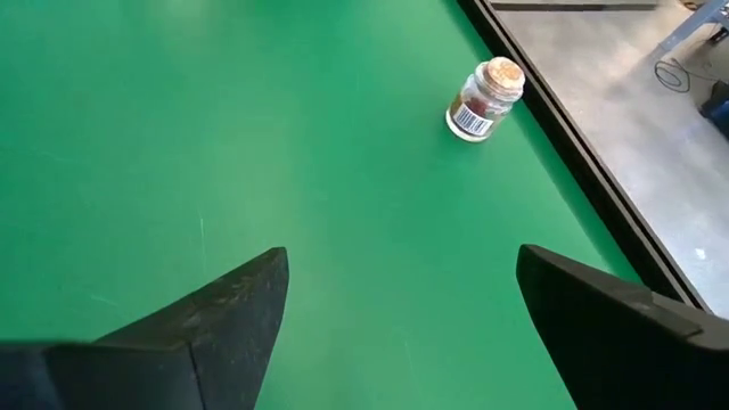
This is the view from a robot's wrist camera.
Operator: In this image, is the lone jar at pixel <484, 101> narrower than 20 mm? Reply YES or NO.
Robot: NO
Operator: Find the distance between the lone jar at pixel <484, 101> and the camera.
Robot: About 27.1 cm
